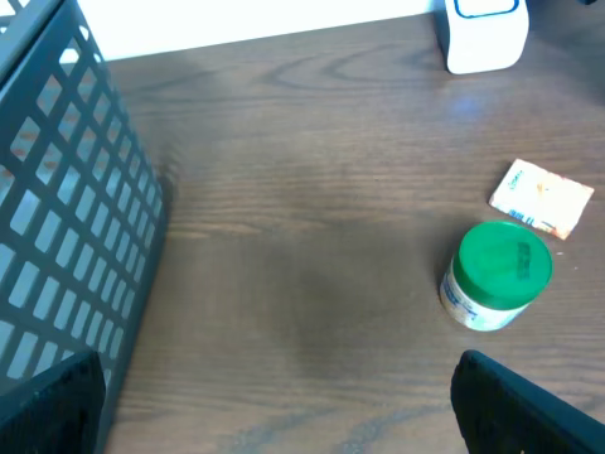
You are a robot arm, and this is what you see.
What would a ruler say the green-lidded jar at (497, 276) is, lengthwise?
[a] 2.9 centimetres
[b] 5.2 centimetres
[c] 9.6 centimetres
c
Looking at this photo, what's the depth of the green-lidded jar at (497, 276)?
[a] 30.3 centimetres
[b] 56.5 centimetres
a
